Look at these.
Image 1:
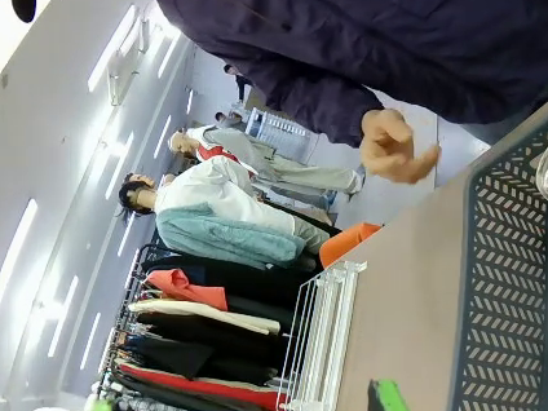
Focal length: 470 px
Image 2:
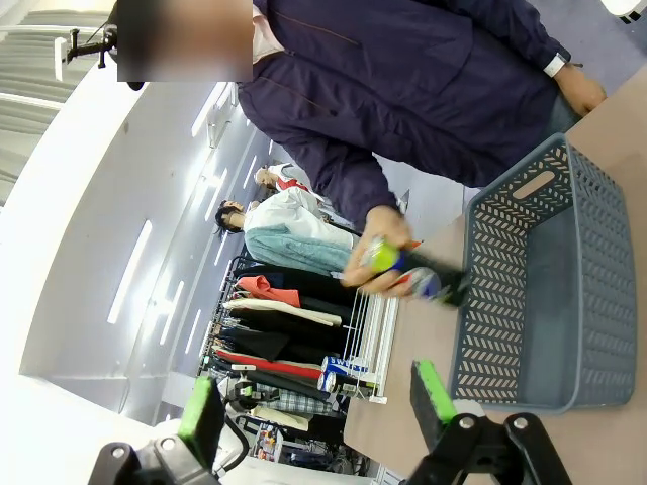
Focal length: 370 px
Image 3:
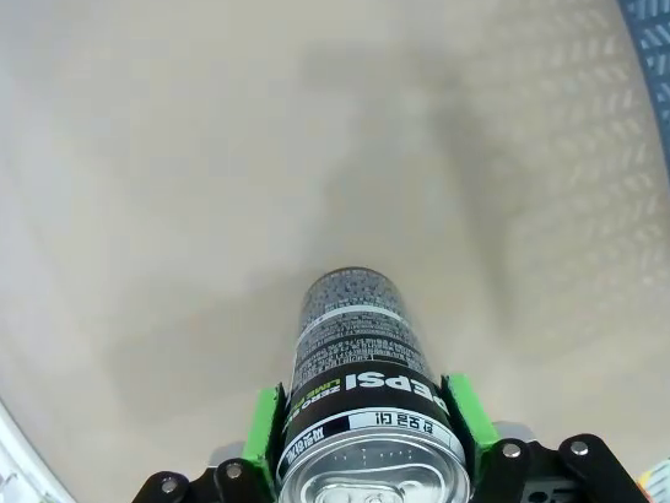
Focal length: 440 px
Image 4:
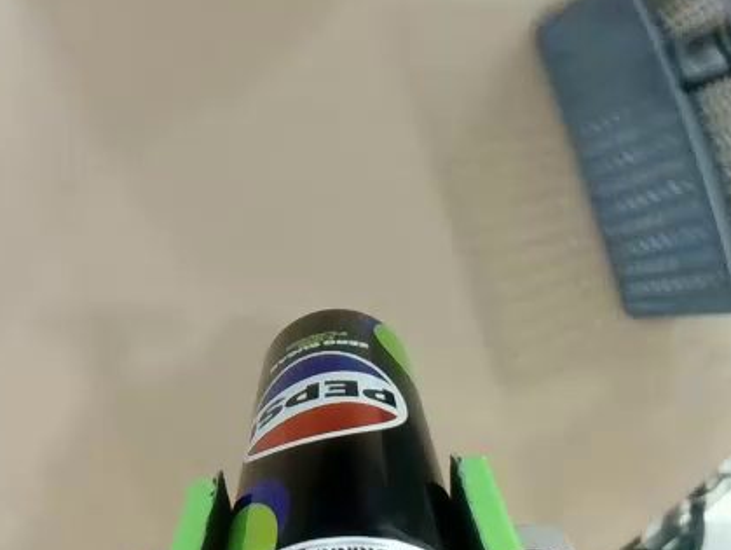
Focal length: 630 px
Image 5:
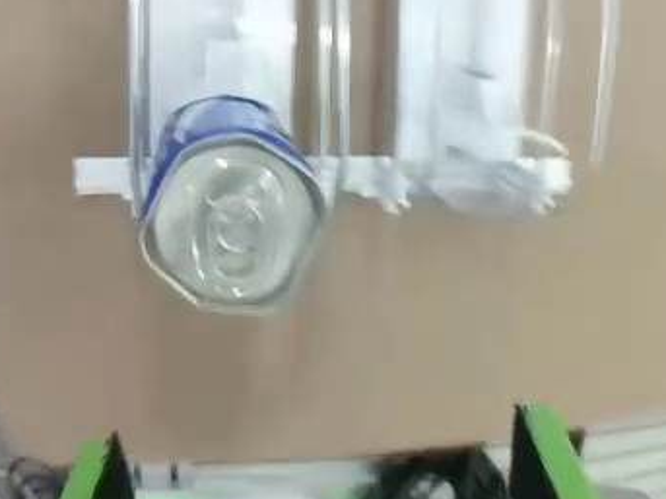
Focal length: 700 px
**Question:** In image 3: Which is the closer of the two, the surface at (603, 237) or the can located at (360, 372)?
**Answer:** The can located at (360, 372).

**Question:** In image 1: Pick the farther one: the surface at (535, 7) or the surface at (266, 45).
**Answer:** The surface at (266, 45).

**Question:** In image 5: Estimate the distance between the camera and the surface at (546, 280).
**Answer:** 38cm.

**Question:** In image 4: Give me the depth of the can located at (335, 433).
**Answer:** 13cm.

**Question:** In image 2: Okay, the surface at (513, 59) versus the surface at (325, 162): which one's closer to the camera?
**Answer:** The surface at (513, 59).

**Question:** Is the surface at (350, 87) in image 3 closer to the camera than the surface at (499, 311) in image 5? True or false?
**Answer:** True.

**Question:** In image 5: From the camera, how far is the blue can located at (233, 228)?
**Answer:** 20cm.

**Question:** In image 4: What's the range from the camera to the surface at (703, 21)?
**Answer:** 53cm.

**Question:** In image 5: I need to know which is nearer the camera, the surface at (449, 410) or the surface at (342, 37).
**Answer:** The surface at (342, 37).

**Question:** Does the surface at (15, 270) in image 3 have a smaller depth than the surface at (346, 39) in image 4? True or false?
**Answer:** True.

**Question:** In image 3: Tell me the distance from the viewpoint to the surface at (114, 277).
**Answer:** 25cm.

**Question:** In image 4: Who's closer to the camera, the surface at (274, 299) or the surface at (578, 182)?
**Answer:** The surface at (274, 299).

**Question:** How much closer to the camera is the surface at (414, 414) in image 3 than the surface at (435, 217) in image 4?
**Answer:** 35cm.

